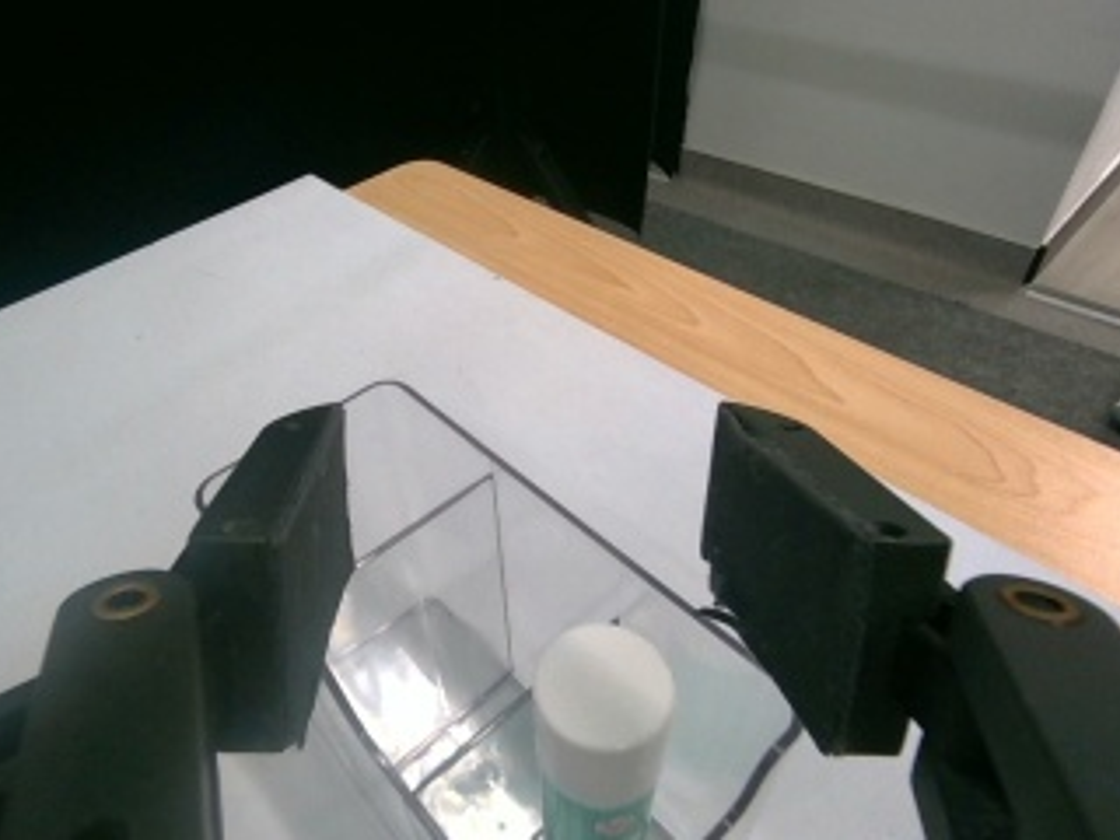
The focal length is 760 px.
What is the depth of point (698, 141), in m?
1.786
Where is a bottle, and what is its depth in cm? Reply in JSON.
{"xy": [607, 712], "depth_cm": 13.7}
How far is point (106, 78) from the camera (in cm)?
76.4
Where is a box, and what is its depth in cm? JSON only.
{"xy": [456, 579], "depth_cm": 20.1}
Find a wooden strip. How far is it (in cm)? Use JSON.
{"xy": [803, 376], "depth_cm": 36.5}
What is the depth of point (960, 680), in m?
0.065
